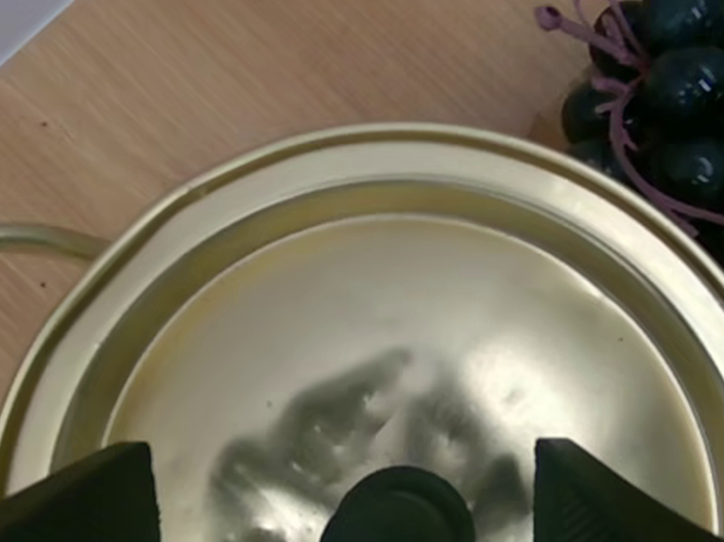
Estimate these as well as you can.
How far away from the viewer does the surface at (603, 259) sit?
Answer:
about 14.0cm
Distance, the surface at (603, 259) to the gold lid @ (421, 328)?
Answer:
about 4.2cm
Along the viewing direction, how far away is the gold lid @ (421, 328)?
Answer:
about 14.1cm
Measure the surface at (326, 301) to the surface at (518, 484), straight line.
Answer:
about 5.5cm
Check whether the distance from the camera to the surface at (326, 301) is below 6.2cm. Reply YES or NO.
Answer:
NO
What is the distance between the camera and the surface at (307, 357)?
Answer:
about 14.2cm
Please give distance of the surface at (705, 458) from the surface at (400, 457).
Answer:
about 6.3cm
